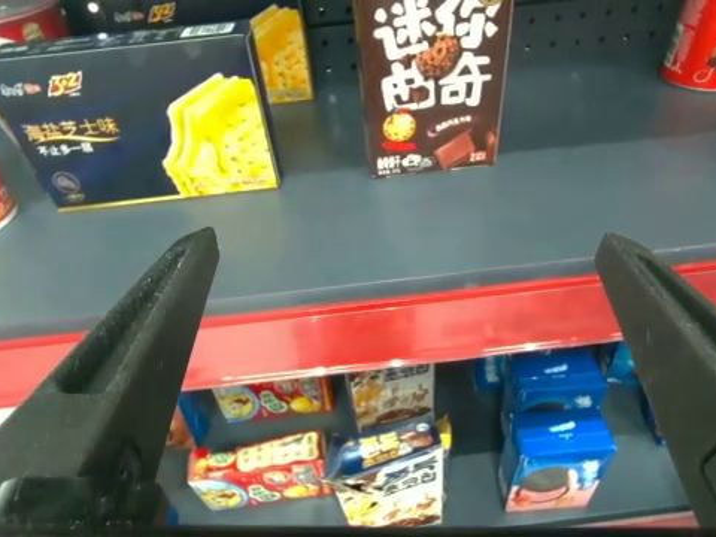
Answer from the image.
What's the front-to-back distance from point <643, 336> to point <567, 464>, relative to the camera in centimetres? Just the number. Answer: 38.8
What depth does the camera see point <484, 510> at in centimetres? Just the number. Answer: 54.3
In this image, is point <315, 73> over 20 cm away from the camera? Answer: yes
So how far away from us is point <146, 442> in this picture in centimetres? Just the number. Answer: 8.5
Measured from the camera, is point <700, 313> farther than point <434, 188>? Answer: no
